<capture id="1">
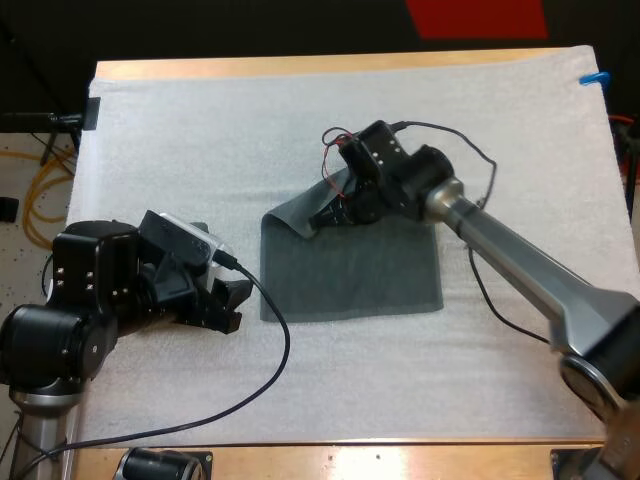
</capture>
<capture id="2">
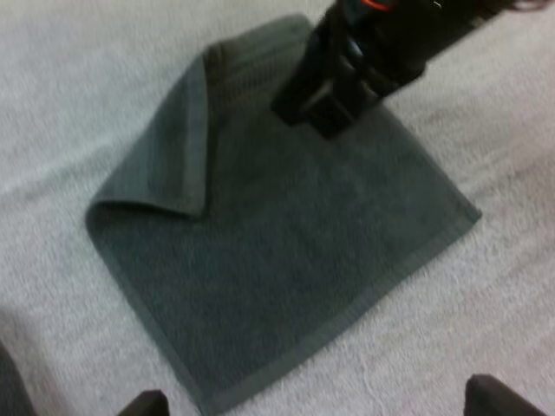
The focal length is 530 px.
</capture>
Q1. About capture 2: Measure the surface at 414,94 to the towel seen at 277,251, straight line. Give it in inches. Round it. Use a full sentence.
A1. The distance separating the surface at 414,94 and the towel seen at 277,251 is roughly 7 inches.

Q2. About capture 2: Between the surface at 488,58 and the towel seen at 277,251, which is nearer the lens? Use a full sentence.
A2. Looking at the towel seen at 277,251 and the surface at 488,58, what sits nearer the lens is the towel seen at 277,251.

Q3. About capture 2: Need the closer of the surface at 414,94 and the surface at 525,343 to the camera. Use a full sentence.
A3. Of the surface at 414,94 and the surface at 525,343, the lower depth value goes to the surface at 525,343.

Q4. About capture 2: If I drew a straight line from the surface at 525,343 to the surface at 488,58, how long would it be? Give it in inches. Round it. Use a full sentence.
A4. The segment joining the surface at 525,343 and the surface at 488,58 has a length of 10 inches.

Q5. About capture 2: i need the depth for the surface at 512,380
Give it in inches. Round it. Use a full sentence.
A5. The picture puts the surface at 512,380 at a depth of 13 inches.

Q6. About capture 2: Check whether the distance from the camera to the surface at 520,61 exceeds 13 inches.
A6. Yes

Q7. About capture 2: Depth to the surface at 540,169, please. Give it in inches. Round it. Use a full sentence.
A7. Relative to the camera, the surface at 540,169 sits at a depth of 16 inches.

